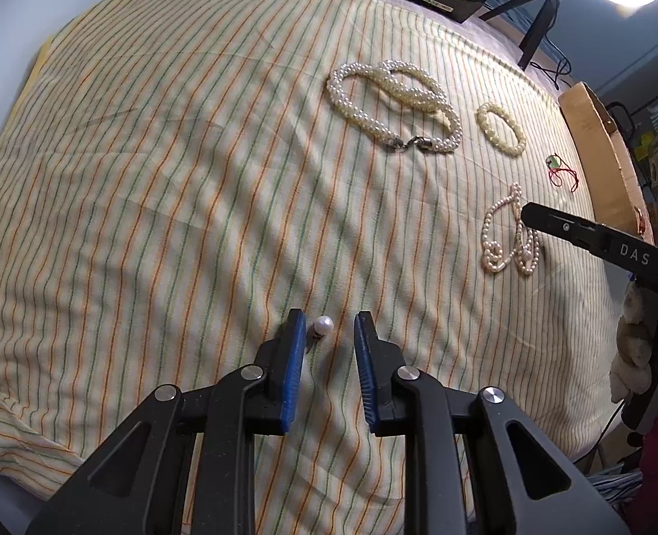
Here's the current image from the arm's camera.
How much is the distance from the point at (210,223) to the yellow striped cloth at (165,187)? Answer in cm. Number only.
Answer:
3
From where this photo was taken, how far away is the single white pearl earring at (324,325)? Answer in cm. Number only.
Answer:
13
So how far is the single white pearl earring at (324,325) from the point at (253,193)? Answer in cm. Number only.
Answer:
7
Which of the point at (312,7) and the yellow striped cloth at (165,187) is at the greater distance from the camera?
Answer:
point at (312,7)
Quick one: depth of the point at (157,255)? Answer in cm. Number only.
Answer:
11
I'd like the distance from the camera to the point at (398,43). Answer in cm. Number only.
Answer:
19
At what distance from the camera does the point at (280,97) appear? Answer in cm. Number only.
Answer:
14
Tell me the distance between the camera and the point at (253,193). Answer in cm. Number only.
Answer:
13
